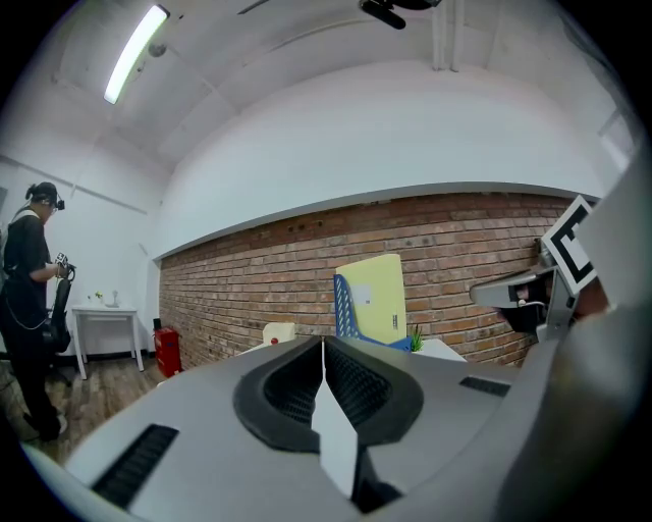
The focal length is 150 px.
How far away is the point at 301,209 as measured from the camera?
791 mm

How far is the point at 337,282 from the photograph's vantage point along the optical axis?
0.520 metres

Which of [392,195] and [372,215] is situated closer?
[392,195]

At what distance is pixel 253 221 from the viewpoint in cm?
89.0

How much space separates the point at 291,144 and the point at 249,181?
15.24 inches

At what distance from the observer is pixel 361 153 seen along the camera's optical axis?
0.701 m

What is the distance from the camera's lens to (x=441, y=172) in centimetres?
56.0

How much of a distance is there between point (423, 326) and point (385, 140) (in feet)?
3.178

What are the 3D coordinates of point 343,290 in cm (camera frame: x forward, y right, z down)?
(48.5, 6.0, 9.3)

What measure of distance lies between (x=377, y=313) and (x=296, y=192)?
2.331 ft

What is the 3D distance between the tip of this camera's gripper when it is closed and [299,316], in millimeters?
759

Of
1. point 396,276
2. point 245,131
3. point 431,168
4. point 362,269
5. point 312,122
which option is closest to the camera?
point 396,276

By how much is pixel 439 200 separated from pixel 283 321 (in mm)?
1082

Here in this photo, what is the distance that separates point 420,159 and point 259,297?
1181 millimetres

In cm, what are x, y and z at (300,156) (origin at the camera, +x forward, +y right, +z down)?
(82.3, -15.2, -63.7)

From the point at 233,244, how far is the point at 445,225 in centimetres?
135.8

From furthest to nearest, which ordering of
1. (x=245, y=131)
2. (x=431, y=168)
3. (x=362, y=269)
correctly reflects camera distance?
(x=245, y=131)
(x=431, y=168)
(x=362, y=269)

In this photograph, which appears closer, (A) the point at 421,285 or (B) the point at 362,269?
(B) the point at 362,269

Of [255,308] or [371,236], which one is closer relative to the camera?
[371,236]

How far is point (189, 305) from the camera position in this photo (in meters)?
1.174

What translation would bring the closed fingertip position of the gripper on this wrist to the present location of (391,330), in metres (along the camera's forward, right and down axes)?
(0.227, 0.153, 0.116)

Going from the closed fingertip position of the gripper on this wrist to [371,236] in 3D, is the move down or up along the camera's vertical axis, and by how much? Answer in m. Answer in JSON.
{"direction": "up", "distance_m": 0.181}

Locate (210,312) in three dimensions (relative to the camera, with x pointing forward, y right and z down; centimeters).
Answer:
(105.4, -93.7, 42.0)

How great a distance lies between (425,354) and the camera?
444 millimetres

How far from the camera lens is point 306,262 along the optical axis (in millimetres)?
847

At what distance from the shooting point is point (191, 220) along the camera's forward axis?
44.74 inches

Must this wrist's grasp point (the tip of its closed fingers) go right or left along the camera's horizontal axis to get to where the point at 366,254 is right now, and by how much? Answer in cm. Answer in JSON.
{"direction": "right", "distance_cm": 19.8}
